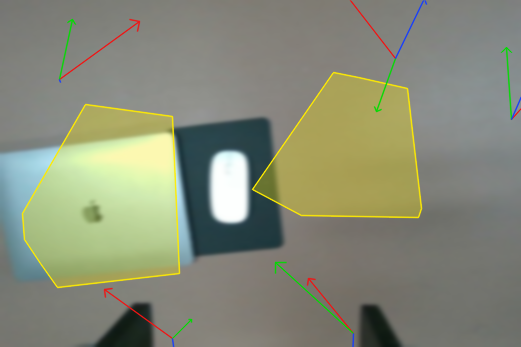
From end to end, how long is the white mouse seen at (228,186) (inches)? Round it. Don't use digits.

Four inches

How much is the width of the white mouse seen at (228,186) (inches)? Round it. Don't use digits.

Two inches

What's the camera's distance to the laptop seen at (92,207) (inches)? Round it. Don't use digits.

Twenty-two inches

